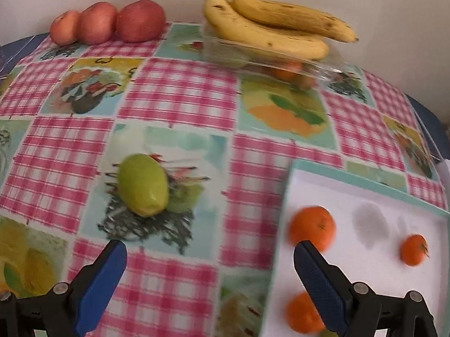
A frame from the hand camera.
Guess how far the green fruit at column 142, row 181 is from the lens.
a) 0.154 m b) 0.232 m
Answer: a
I'm curious how wide the green fruit at column 142, row 181 is.
a) 0.021 m b) 0.039 m
Answer: b
